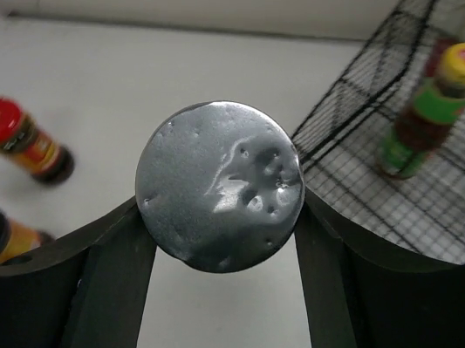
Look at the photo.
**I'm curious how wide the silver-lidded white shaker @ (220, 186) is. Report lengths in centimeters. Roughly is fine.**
6 centimetres.

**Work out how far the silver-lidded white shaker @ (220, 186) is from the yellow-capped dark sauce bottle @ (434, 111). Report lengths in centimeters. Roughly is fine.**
25 centimetres.

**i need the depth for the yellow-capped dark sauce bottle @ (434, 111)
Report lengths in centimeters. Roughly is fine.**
29 centimetres.

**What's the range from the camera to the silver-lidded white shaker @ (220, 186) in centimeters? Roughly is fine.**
11 centimetres.

